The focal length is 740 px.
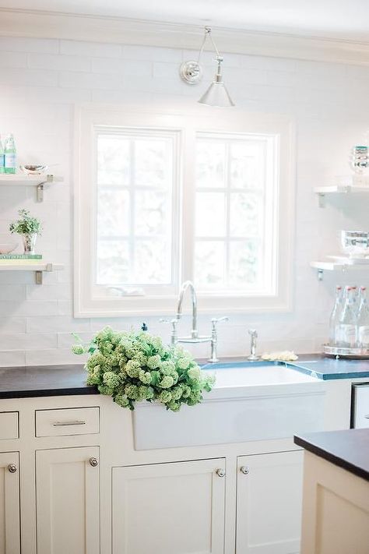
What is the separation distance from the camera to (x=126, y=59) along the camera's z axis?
11.9 feet

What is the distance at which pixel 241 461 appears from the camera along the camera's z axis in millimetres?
3230

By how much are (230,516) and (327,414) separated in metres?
0.63

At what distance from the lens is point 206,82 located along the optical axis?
375 centimetres

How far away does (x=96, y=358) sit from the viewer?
3.07m

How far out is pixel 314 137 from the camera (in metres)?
3.96

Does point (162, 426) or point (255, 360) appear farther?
point (255, 360)

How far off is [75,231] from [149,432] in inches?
42.1

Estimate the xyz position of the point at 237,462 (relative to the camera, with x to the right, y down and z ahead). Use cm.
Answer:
(23, 80, 322)

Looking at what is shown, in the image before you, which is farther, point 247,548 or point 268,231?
point 268,231

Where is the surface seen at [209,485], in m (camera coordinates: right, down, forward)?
(0.11, 0.89, 3.20)

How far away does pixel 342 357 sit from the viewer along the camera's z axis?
3.82m

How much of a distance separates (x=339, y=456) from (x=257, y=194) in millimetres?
2172

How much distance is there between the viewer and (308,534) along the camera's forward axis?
2.19 meters

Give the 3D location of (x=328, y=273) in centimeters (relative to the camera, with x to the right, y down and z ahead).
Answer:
(79, -2, 405)

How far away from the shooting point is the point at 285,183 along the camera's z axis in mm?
3914

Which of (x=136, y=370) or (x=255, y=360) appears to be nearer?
(x=136, y=370)

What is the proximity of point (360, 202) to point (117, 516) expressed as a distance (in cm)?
213

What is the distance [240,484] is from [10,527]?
98cm

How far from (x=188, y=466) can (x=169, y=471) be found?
84 millimetres

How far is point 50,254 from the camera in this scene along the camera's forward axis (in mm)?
3580
